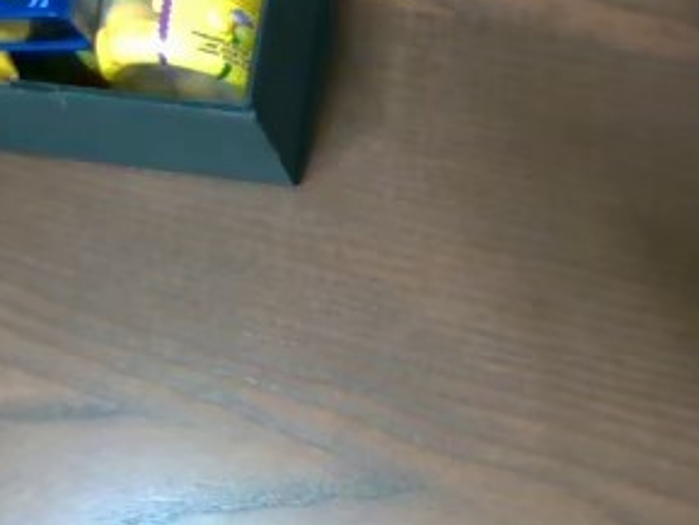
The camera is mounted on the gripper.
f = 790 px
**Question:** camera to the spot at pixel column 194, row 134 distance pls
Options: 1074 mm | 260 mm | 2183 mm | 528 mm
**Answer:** 260 mm

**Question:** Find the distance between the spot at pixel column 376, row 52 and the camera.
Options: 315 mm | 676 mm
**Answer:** 315 mm

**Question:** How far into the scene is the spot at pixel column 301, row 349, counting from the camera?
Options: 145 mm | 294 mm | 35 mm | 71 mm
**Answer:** 294 mm

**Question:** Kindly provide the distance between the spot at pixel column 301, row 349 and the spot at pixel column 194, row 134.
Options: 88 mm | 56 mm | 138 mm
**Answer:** 88 mm

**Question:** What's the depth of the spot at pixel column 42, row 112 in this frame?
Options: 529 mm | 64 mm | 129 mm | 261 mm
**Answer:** 261 mm

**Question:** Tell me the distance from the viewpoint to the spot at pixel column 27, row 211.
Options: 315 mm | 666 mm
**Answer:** 315 mm

